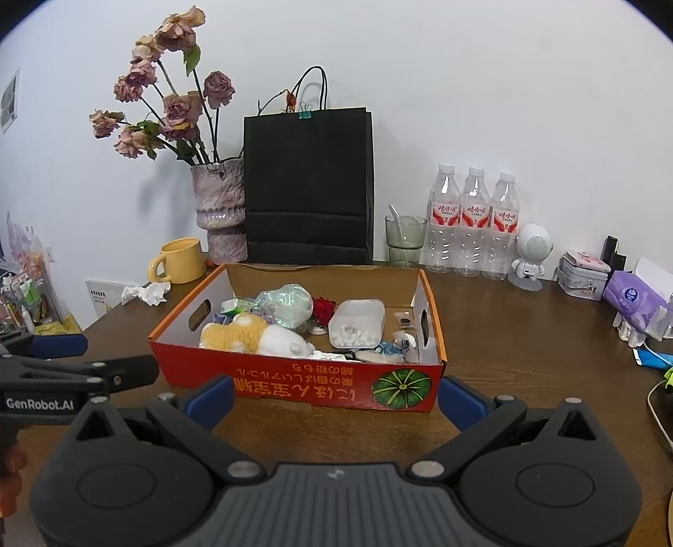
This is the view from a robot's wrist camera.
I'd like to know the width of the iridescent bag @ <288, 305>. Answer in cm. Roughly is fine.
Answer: 7
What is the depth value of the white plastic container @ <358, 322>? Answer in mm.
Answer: 381
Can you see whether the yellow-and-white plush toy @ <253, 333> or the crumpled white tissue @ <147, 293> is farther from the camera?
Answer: crumpled white tissue
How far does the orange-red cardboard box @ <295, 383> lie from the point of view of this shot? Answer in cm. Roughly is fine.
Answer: 31
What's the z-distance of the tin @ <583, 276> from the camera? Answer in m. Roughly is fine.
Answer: 0.51
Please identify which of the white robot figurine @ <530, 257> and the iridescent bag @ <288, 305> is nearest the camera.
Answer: iridescent bag
